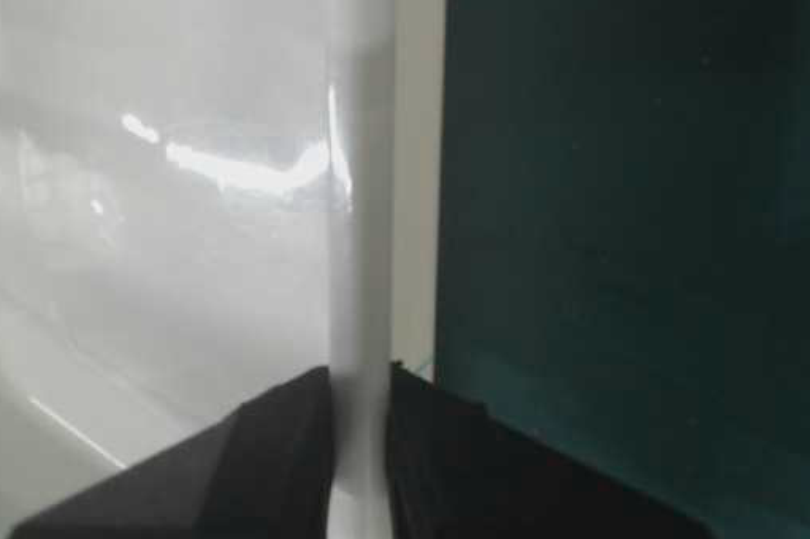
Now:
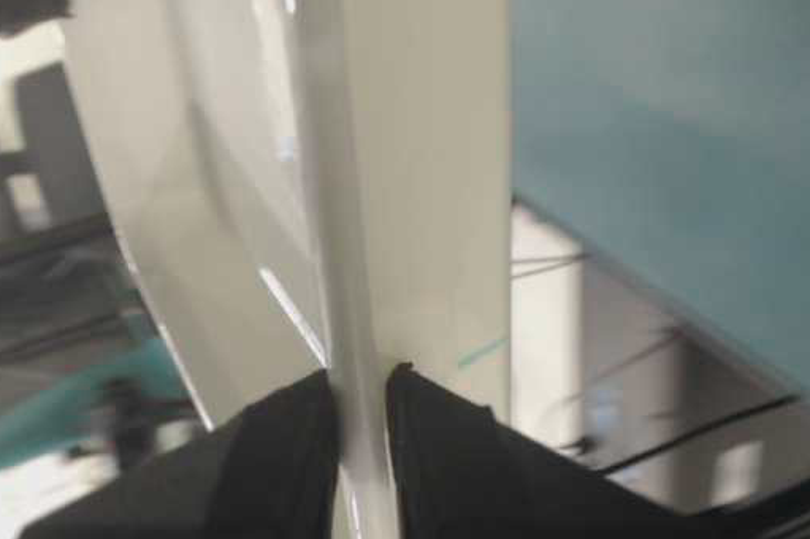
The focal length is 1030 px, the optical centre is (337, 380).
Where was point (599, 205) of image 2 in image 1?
out of view
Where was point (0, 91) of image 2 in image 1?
out of view
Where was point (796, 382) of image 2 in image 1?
out of view
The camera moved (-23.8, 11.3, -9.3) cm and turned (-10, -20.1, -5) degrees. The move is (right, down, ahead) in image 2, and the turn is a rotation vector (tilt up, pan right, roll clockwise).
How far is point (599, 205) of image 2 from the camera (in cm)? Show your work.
In image 1: out of view, so can't triangulate
Depth by eye ≈ 83.7 cm
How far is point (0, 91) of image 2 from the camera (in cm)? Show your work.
In image 1: out of view, so can't triangulate
Depth by eye ≈ 268.2 cm
